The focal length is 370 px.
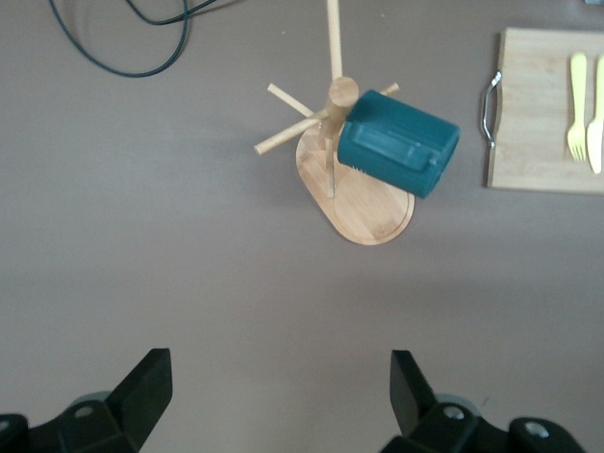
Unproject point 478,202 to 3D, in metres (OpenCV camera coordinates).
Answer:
(0.283, -0.038, 0.595)

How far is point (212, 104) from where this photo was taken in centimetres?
59.0

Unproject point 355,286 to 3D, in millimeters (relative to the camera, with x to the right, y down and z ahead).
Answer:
(87, 98, 608)

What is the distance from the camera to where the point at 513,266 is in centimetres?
60.2

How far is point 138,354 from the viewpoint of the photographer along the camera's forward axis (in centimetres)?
62.0

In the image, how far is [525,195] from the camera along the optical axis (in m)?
0.593

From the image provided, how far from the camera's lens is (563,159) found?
22.52 inches

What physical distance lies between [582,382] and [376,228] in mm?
436

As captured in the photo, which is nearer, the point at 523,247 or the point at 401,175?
the point at 401,175

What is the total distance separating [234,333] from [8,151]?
1.532 feet

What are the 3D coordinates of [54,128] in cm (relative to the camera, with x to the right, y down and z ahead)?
(-39.6, -15.7, 59.5)

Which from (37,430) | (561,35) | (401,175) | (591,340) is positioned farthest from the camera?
(591,340)

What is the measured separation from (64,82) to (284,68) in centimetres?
34.8

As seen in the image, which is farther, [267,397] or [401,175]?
[267,397]

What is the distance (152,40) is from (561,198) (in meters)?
0.696

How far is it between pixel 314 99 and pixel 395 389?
519 mm

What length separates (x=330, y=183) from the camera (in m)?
0.547

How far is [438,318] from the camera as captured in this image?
61.0 cm

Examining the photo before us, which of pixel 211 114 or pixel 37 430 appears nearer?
pixel 37 430

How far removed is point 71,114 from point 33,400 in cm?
48.3

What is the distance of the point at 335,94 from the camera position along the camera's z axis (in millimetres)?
306

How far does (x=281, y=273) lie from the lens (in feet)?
1.994

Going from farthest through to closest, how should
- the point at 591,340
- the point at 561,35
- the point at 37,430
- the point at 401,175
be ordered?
the point at 591,340, the point at 561,35, the point at 401,175, the point at 37,430
